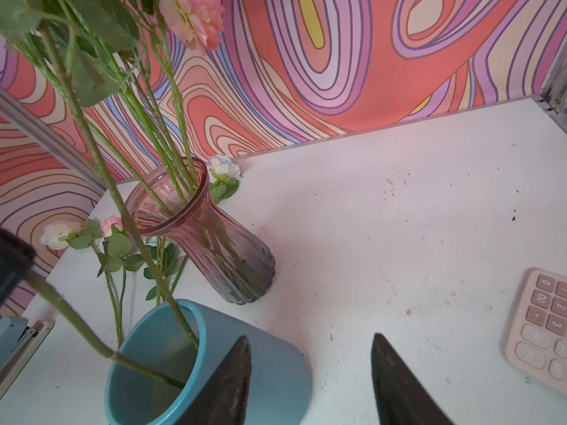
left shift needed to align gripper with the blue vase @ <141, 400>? yes
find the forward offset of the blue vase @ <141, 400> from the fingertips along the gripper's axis 28 millimetres
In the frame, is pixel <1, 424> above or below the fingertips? below
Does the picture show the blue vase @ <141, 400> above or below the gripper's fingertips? below
